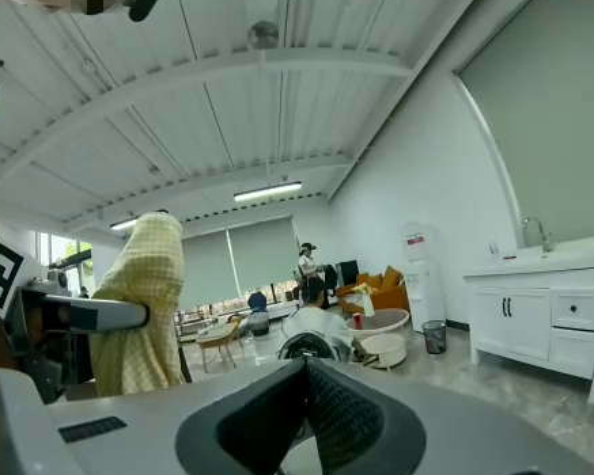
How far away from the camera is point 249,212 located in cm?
450.4

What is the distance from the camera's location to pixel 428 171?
1.952 meters

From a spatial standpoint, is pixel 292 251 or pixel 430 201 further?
pixel 292 251

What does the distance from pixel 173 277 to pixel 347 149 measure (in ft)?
11.633

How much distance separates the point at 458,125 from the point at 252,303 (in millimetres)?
4310

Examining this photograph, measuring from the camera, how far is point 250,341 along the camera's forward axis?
327.5 centimetres

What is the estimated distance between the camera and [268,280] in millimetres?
4271

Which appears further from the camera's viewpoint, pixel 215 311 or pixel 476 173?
pixel 215 311

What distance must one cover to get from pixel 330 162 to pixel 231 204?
87.83 inches

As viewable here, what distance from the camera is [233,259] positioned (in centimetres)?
424.0

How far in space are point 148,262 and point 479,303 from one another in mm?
1725

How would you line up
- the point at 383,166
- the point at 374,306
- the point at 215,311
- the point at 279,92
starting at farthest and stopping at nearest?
1. the point at 215,311
2. the point at 383,166
3. the point at 374,306
4. the point at 279,92

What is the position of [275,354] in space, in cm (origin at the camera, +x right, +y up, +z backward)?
(-31.8, -161.6, -256.4)

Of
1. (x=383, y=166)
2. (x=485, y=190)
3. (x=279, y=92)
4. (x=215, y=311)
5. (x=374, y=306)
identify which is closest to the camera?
(x=485, y=190)

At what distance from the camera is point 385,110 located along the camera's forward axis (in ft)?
7.132

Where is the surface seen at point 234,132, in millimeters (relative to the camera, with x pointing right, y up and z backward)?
(-758, 1282, -2358)

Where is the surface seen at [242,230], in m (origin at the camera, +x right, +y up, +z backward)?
(-1.162, 0.170, -4.368)

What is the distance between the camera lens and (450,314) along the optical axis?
1.858m

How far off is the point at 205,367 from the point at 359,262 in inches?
129.63

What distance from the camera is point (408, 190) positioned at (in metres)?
2.338

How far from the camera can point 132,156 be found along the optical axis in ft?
7.065

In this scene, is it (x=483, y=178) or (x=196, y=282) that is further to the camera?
(x=196, y=282)

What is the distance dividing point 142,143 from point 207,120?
2.719ft
